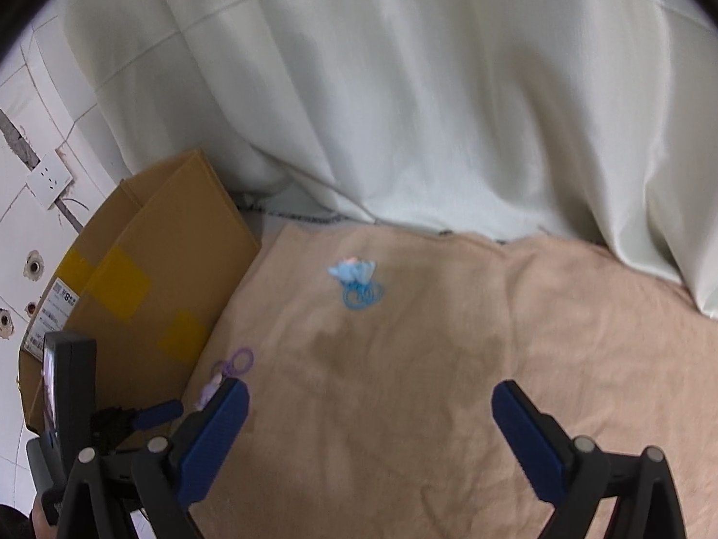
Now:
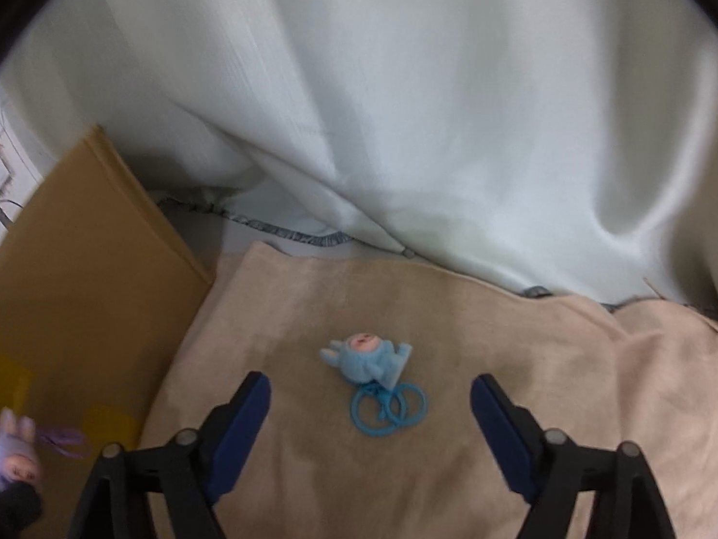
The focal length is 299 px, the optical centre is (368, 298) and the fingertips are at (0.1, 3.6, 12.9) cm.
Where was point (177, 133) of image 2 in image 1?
[238, 157]
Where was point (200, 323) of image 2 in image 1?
[250, 274]
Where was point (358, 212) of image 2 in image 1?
[348, 200]
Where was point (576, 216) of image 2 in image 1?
[478, 191]
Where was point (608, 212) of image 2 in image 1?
[497, 186]
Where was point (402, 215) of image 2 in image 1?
[372, 200]
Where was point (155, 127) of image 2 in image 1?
[224, 152]
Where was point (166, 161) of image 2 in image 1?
[228, 174]
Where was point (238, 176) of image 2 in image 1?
[273, 184]
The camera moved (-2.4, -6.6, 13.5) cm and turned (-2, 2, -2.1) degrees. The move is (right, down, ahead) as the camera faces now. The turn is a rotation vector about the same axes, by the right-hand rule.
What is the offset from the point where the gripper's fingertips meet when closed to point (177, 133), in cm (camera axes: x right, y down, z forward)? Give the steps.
In image 1: (238, 157)
Lens distortion: too large to triangulate
Depth by eye ≈ 16.6 cm
Right of the camera ≈ -14.4 cm
Down from the camera ≈ -12.4 cm
From the fingertips = (right, down, depth) - fingertips = (-14.4, -12.4, 16.6) - (0.1, 3.6, 12.9) = (-14.5, -16.0, 3.7) cm
Is that point where the fingertips would close? no
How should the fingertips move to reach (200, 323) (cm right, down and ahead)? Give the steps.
In image 1: (250, 274)
Lens distortion: too large to triangulate
Depth by eye ≈ 17.8 cm
Right of the camera ≈ -11.3 cm
Down from the camera ≈ 1.7 cm
From the fingertips = (right, down, depth) - fingertips = (-11.3, 1.7, 17.8) - (0.1, 3.6, 12.9) = (-11.4, -1.9, 4.9) cm
Is that point where the fingertips would close? no
